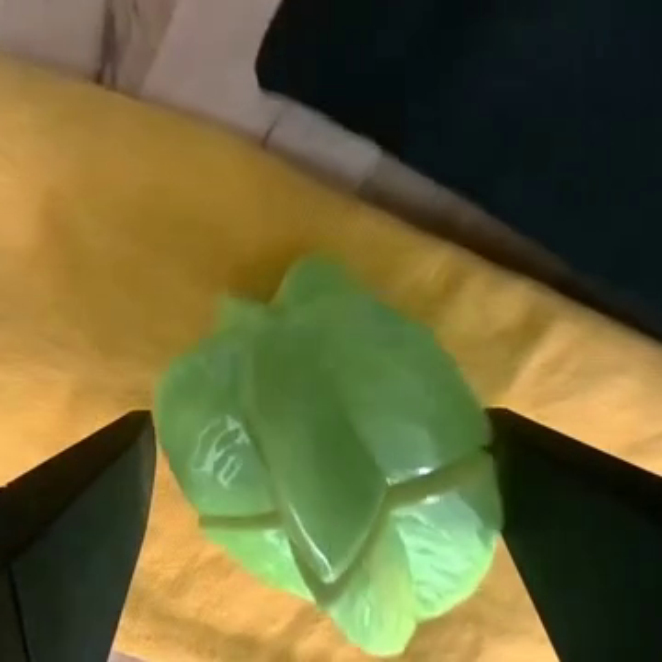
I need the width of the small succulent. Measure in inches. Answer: ~2.3 in
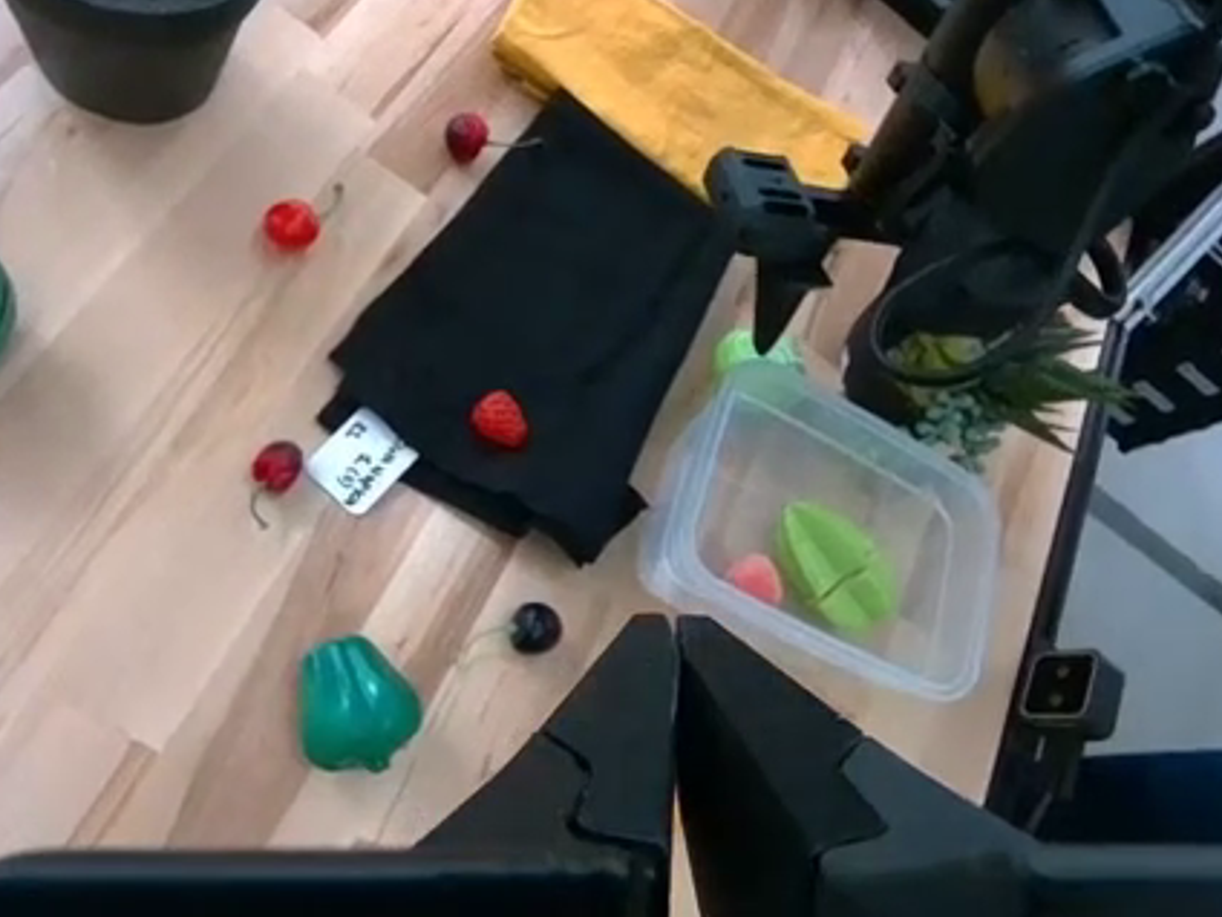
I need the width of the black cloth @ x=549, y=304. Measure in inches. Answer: ~5.8 in
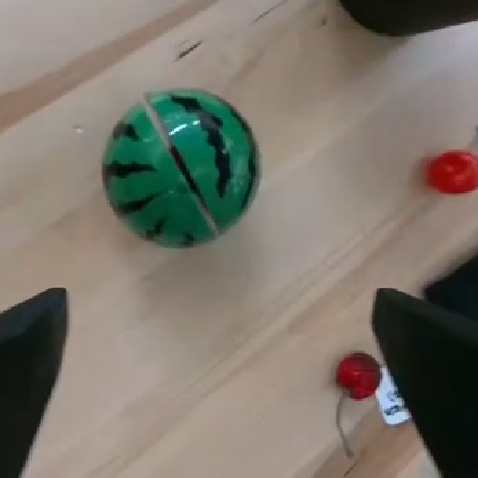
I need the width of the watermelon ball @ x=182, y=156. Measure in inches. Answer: ~2.3 in
